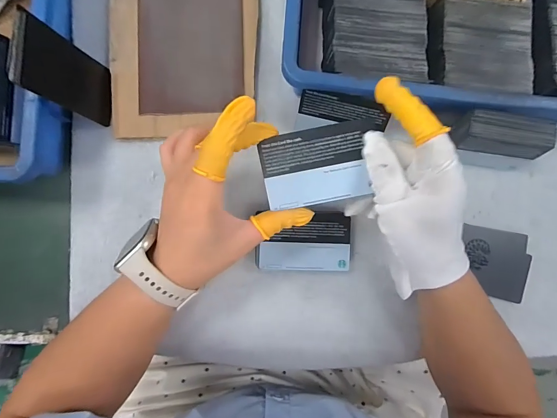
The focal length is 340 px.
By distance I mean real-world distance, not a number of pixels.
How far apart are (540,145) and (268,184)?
25.8 cm

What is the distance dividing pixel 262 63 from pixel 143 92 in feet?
0.384

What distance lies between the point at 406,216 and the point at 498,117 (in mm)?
159

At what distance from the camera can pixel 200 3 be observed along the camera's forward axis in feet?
1.105

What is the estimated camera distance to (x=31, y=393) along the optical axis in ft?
0.873

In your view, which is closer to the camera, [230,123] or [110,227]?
[230,123]

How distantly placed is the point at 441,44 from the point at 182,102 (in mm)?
244

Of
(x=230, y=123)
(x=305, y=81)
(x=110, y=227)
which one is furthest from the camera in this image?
(x=110, y=227)

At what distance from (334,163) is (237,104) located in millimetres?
80

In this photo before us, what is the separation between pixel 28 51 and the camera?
26.2 centimetres

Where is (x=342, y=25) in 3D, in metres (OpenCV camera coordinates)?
(0.056, -0.157, 0.294)

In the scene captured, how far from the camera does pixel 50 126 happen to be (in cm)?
29.7

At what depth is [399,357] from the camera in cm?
32.8

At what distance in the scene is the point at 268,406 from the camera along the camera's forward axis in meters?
0.311

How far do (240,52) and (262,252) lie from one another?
0.195 meters

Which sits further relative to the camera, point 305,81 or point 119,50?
point 119,50

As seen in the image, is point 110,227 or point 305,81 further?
point 110,227

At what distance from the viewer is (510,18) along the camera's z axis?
304mm

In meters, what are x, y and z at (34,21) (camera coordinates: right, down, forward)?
(-0.178, -0.136, 0.267)

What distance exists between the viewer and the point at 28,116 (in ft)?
0.894

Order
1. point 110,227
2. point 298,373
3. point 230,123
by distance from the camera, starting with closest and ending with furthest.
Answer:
1. point 230,123
2. point 110,227
3. point 298,373

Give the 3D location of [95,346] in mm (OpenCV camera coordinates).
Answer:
(-138, 105, 261)

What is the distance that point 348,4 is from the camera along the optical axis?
11.63 inches
